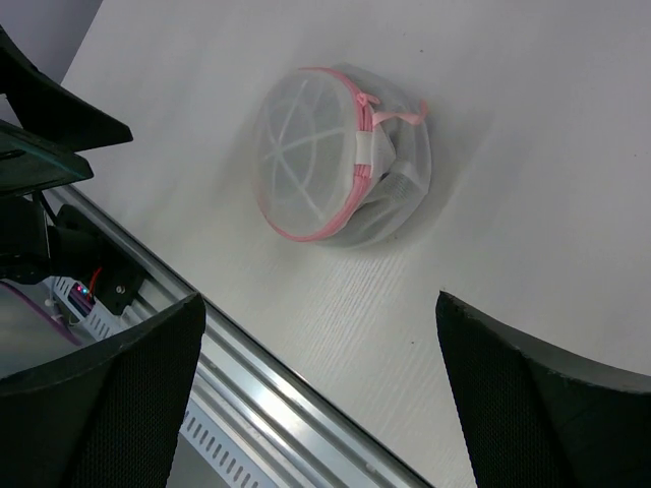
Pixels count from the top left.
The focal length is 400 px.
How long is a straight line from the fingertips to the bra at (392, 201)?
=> About 200 mm straight-line.
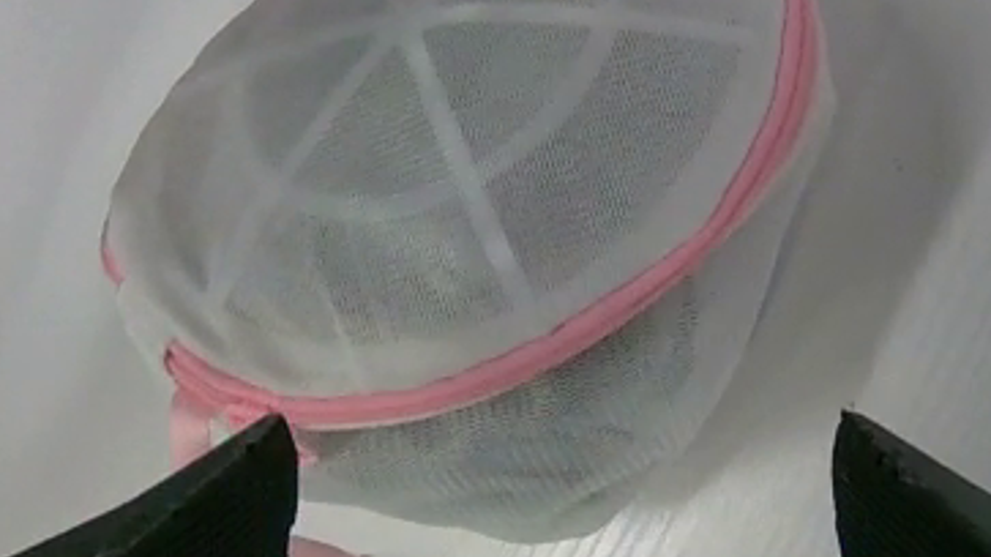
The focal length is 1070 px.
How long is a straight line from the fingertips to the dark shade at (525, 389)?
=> About 60 mm straight-line.
